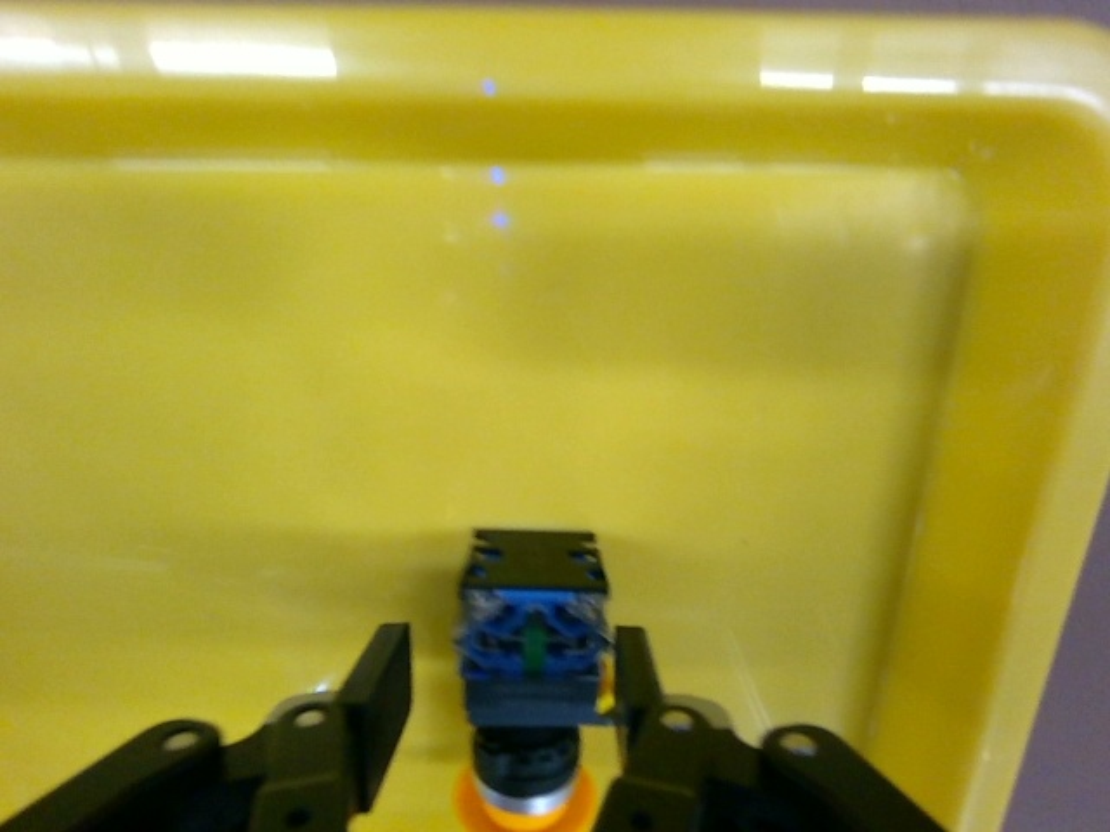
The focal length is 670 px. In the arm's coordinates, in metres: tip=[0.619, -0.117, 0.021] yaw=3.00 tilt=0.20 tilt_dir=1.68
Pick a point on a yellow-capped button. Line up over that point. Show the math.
Yellow-capped button: pixel (529, 645)
Going straight down, the gripper lands at: (515, 662)
Offset right in the image ~ 0.004 m
Offset up in the image ~ 0.008 m
Image right, in the arm's axes = (cos(yaw), sin(yaw)) = (cos(3.00), sin(3.00)) = (-0.990, 0.141)
Image up, in the arm's axes = (-sin(yaw), cos(yaw)) = (-0.141, -0.990)
Move = offset right * image right + offset up * image up = 0.004 * (-0.990, 0.141) + 0.008 * (-0.141, -0.990) = (-0.005, -0.007) m
Target = tip + move = (0.619, -0.117) + (-0.005, -0.007) = (0.614, -0.124) m
Length of the move = sqrt((-0.005)**2 + (-0.007)**2) = 0.009 m
Already lined up (within 0.02 m)? 0.009 < 0.02, so yes
